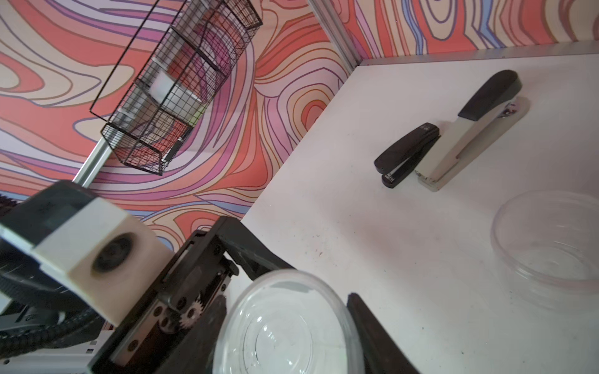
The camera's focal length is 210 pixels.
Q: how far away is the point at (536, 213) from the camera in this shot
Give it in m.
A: ~0.223 m
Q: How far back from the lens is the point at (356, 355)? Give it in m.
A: ~0.070 m
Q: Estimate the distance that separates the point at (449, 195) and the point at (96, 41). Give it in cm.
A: ~69.5 cm
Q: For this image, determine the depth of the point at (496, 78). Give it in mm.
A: ~260 mm
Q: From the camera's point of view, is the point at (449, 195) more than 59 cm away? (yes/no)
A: no
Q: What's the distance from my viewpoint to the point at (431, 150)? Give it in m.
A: ~0.292 m
